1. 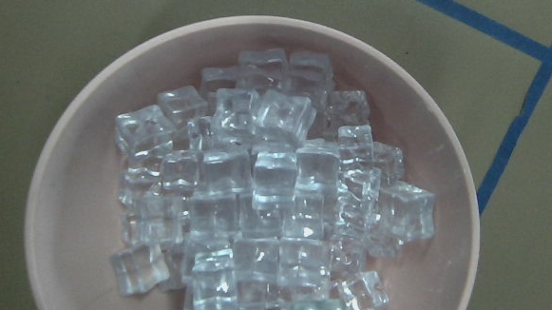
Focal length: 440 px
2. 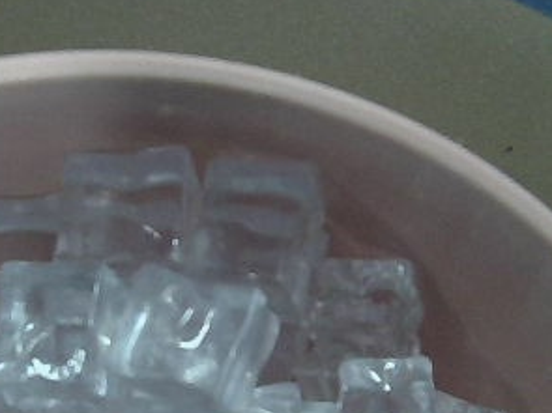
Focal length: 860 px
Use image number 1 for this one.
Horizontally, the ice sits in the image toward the left.
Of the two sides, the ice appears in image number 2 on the left.
